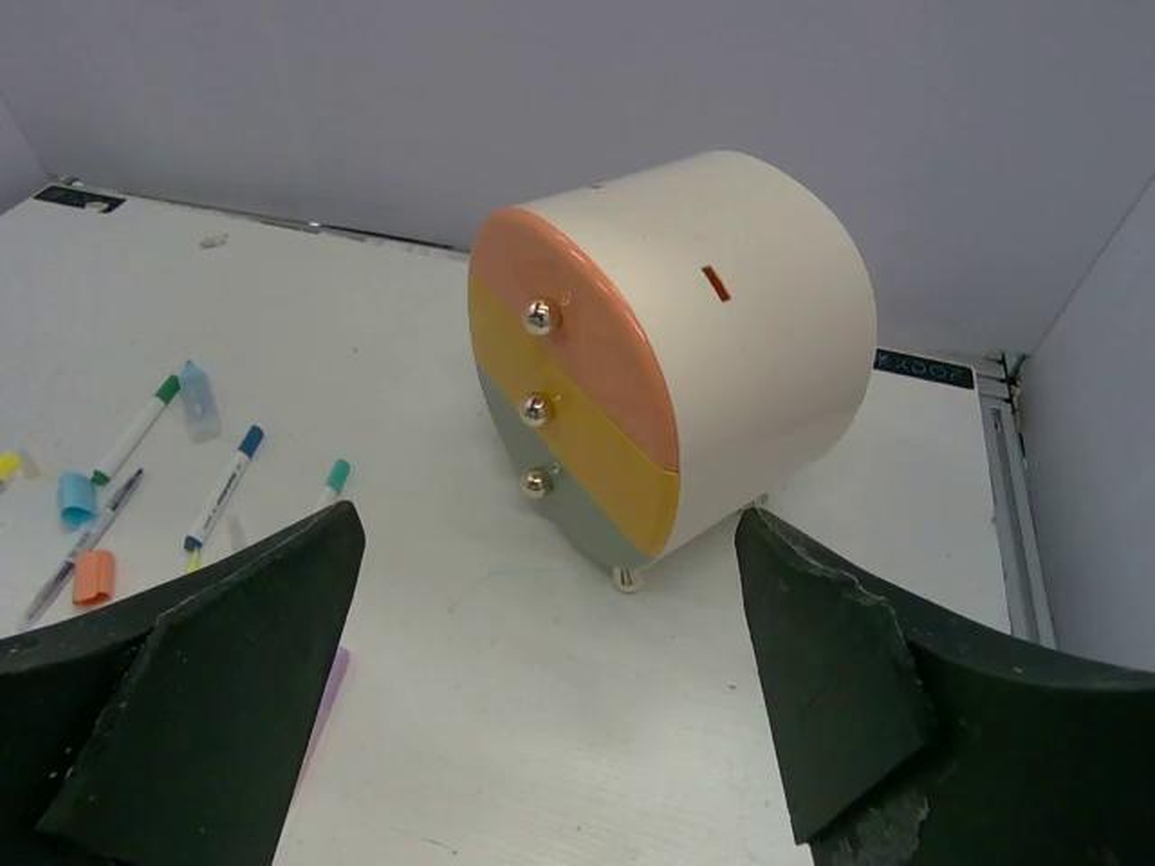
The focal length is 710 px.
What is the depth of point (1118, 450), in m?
0.535
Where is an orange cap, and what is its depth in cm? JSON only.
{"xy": [94, 581], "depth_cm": 49.6}
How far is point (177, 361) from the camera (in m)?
0.667
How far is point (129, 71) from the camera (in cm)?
77.2
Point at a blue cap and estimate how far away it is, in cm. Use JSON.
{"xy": [74, 491], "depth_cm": 54.3}
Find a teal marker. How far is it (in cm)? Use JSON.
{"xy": [338, 473], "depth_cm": 58.0}
